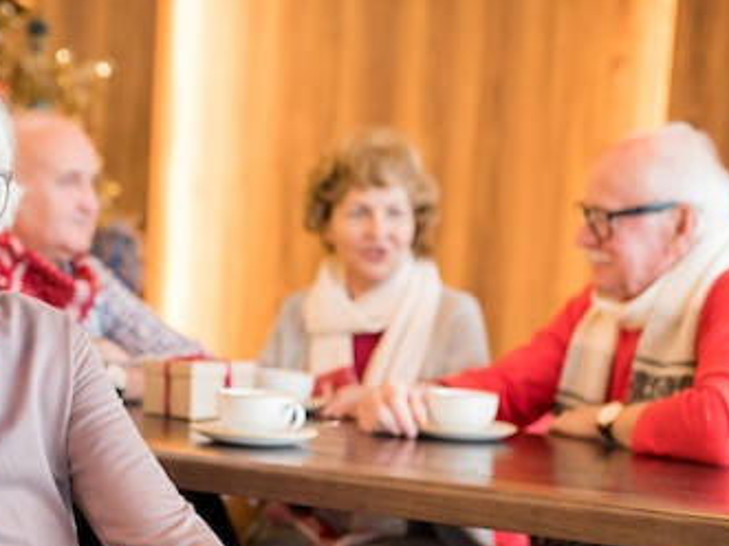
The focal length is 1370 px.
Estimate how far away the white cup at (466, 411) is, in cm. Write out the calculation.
Edges: (425, 402), (498, 408)
Physical span ≈ 11.1 cm
Span in the image = √((498 − 425)² + (408 − 402)²) = 73 px
Depth = focal length × physical span ÷ span in the image = 1370 × 11.1 ÷ 73 = 208.3 cm
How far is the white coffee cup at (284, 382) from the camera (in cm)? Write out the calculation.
Edges: (256, 372), (313, 389)
Physical span ≈ 9.9 cm
Span in the image = √((313 − 256)² + (389 − 372)²) = 59 px
Depth = focal length × physical span ÷ span in the image = 1370 × 9.9 ÷ 59 = 229.9 cm
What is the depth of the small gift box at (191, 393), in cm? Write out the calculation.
Edges: (142, 382), (252, 386)
Physical span ≈ 17.6 cm
Span in the image = √((252 − 142)² + (386 − 382)²) = 110 px
Depth = focal length × physical span ÷ span in the image = 1370 × 17.6 ÷ 110 = 219.2 cm
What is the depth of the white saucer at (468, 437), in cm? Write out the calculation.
Edges: (420, 436), (517, 429)
Physical span ≈ 14.6 cm
Span in the image = √((517 − 420)² + (436 − 429)²) = 97 px
Depth = focal length × physical span ÷ span in the image = 1370 × 14.6 ÷ 97 = 206.2 cm
